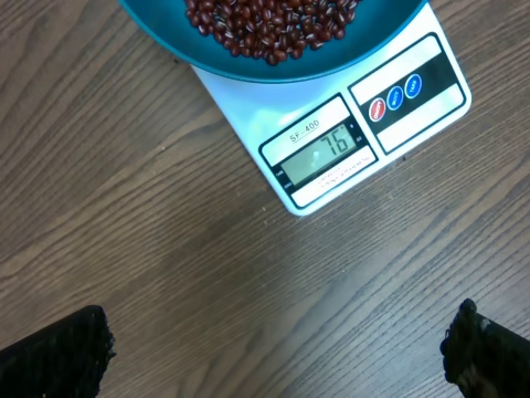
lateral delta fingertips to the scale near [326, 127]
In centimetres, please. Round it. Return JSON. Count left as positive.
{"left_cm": -3}
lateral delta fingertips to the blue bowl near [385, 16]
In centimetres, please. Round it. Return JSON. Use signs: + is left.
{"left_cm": -5}
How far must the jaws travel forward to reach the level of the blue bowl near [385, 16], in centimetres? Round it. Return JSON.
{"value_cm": 14}
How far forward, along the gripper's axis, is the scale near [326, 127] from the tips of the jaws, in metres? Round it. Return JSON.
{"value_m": 0.17}
